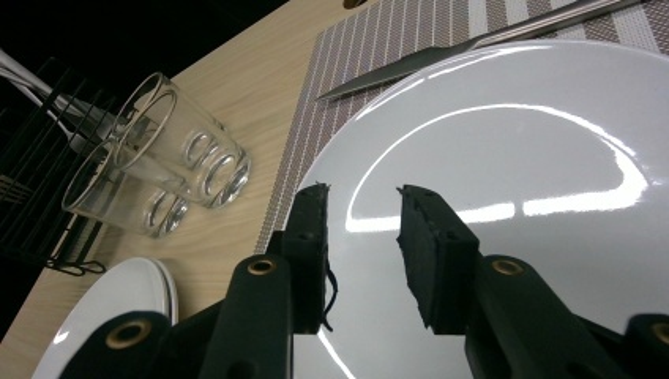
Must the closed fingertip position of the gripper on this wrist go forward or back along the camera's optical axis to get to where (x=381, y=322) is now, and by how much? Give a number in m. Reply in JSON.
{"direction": "forward", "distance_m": 0.047}

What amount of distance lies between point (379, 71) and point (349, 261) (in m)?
0.143

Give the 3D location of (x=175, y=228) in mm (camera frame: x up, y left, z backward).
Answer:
(-38, 154, -334)

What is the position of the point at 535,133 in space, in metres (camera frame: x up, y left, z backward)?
(0.026, -0.093, -0.157)

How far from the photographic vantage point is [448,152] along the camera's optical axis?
0.181m

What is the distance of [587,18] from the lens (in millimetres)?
176

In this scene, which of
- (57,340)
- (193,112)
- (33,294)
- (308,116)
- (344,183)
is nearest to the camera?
(344,183)

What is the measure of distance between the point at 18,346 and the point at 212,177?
0.401 m

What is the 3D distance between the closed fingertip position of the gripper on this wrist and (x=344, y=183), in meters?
0.100

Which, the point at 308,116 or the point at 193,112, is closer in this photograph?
the point at 193,112

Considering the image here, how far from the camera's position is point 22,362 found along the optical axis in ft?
1.316

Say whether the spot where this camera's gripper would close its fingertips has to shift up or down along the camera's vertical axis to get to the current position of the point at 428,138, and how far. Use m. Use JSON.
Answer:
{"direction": "up", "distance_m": 0.035}

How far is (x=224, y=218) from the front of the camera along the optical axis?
0.291 m

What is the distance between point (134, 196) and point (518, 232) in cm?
29.9

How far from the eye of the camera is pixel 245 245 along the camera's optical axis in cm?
25.6

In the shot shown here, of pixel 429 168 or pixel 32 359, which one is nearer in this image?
pixel 429 168

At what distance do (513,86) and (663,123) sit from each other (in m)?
0.062

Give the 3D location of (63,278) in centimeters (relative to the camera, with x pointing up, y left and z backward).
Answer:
(-12.0, 36.2, -45.6)

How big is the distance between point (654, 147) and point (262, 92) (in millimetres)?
322

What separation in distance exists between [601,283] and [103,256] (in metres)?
0.476

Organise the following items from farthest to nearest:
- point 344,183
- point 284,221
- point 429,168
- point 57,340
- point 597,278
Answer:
point 57,340 → point 284,221 → point 344,183 → point 429,168 → point 597,278

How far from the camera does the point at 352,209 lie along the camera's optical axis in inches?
7.98

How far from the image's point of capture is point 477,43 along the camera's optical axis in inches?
8.21

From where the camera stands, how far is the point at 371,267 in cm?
17.7

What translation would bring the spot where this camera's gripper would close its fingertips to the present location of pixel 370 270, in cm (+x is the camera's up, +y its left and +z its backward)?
(-3.5, -1.0, -6.4)

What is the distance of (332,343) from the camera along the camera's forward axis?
0.541 feet
